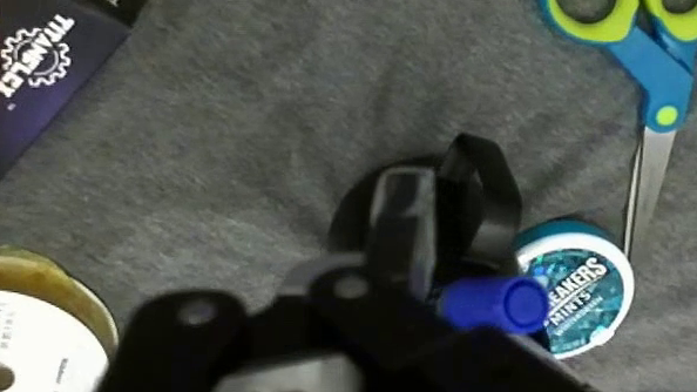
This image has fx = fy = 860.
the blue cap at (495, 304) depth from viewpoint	25.7cm
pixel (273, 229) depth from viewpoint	42.4cm
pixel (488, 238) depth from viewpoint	31.7cm
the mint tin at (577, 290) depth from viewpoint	42.8cm
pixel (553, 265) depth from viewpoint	41.8cm
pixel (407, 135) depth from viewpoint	39.9cm
